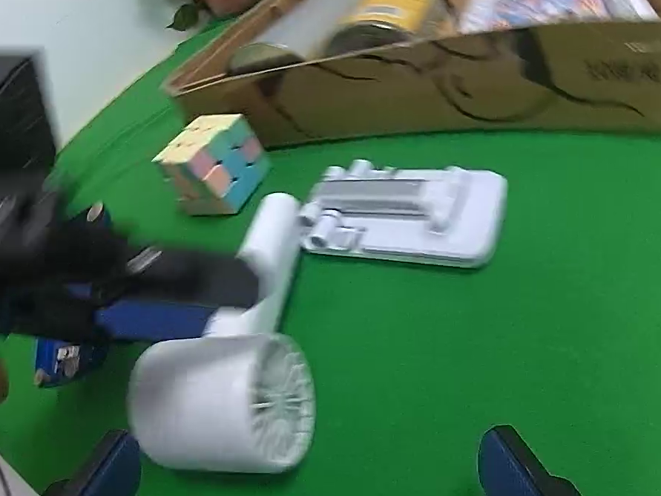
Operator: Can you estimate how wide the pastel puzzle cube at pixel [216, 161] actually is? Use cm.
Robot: approx. 6.7 cm
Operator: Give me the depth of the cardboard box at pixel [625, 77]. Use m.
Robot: approx. 0.173 m
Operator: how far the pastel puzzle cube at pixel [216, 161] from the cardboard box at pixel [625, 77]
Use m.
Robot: approx. 0.253 m
